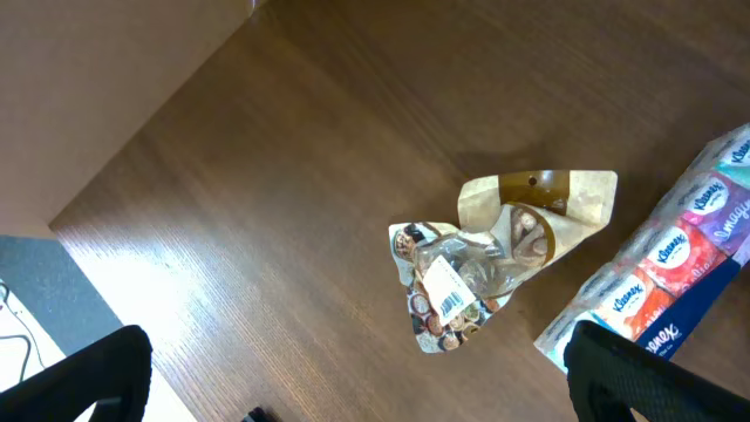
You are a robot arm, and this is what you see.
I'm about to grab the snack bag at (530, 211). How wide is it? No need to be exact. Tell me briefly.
Looks like 10 centimeters.
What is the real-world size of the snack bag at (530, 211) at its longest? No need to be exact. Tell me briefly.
It's about 20 centimeters long.
